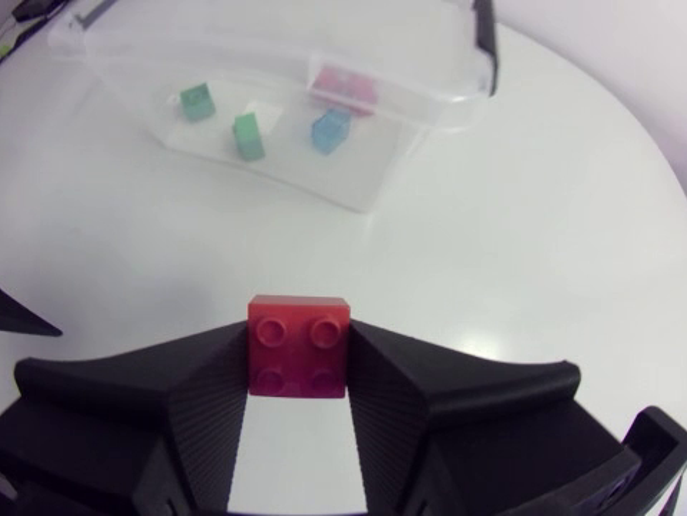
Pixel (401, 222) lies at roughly 11.1 in from the camera.
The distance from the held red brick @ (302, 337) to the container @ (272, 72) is 4.0 in.
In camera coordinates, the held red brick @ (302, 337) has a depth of 3.7 in.
